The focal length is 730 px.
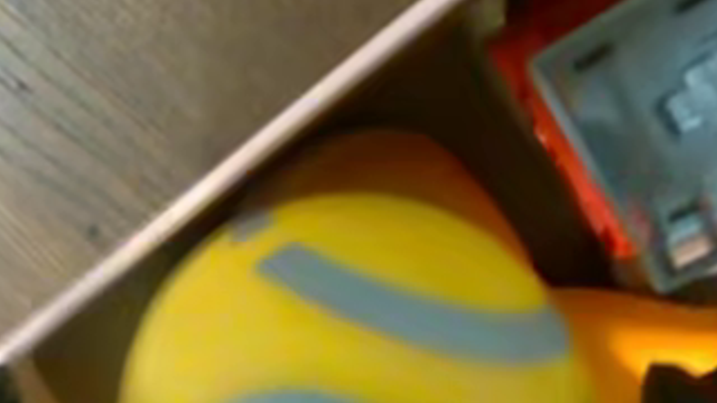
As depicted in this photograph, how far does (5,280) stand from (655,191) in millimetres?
182

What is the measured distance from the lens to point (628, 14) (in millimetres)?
103

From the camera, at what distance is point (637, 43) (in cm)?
10.4

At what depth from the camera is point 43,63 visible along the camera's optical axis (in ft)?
0.643

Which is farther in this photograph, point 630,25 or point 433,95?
point 433,95

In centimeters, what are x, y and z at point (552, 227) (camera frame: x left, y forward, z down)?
(-4.9, 18.9, 0.6)

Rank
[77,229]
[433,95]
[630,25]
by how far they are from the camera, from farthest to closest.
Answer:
[77,229], [433,95], [630,25]

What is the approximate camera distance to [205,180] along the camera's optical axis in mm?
197

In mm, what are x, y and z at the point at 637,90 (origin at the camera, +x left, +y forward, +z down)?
(-40, 105, -16)

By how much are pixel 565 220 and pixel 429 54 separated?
54 millimetres

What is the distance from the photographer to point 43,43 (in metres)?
0.195

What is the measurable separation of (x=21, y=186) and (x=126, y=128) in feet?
0.123

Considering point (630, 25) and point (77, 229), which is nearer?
point (630, 25)

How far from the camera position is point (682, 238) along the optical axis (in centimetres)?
10.9

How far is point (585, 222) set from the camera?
187 millimetres

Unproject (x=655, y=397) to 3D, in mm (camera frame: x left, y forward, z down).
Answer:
(-32, 83, 21)

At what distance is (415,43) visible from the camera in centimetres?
18.3

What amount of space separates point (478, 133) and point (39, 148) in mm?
122

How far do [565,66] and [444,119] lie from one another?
0.078 metres

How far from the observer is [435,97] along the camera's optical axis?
185 mm

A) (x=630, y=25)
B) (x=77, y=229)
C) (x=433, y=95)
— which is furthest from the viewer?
(x=77, y=229)

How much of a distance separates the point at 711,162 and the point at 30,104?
0.566 ft
